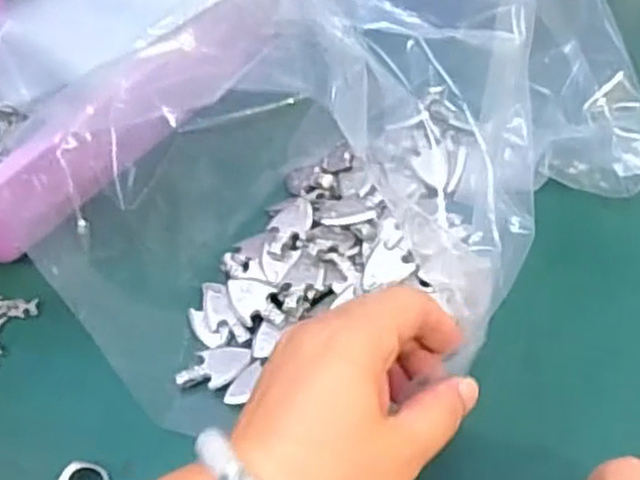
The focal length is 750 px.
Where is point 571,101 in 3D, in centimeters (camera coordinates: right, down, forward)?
(15.1, -8.1, 44.3)

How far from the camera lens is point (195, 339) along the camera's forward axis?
1.336 feet

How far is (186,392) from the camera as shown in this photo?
1.282ft

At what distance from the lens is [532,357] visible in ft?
1.253

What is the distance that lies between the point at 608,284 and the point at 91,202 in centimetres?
27.4

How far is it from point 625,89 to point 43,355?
365mm

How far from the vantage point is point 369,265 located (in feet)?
1.335

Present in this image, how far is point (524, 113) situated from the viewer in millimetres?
425

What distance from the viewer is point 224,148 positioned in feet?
1.313

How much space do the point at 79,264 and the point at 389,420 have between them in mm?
186

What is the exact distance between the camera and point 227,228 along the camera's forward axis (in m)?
0.435

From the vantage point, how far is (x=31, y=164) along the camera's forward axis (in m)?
0.404

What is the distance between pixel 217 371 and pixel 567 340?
0.604 feet

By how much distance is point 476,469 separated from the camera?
34.0cm

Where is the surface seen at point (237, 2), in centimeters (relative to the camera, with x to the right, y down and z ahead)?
(-3.8, -11.2, 37.2)

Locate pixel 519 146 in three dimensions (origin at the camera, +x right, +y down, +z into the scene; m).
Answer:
(0.115, -0.053, 0.426)
